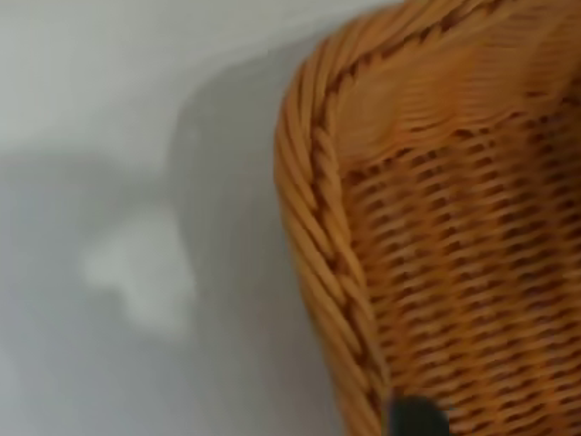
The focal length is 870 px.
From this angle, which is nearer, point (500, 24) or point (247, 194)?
point (500, 24)

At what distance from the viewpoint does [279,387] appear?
0.26 m

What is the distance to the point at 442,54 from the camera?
0.739ft

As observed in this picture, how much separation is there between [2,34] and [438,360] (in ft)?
0.54

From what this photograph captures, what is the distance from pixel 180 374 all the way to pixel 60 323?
38 mm

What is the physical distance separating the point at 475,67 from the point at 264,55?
0.06 metres

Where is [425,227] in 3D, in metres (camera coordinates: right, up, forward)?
(0.043, -0.003, 0.278)

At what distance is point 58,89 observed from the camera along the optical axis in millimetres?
251

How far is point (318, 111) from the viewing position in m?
0.19

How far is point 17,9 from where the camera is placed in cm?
24.9

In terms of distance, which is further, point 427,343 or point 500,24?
point 427,343

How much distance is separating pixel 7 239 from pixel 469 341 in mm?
147

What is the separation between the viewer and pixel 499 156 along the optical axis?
0.29 m

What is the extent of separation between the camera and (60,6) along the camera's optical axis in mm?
252

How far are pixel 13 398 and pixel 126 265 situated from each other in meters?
0.05

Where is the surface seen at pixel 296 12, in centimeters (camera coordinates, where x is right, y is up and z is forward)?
(0.2, 6.4, 27.4)

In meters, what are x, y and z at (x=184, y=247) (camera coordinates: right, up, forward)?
(-0.032, -0.009, 0.258)

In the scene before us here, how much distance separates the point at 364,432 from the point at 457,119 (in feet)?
0.36

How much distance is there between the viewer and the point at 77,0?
0.25 meters

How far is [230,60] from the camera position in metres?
0.27
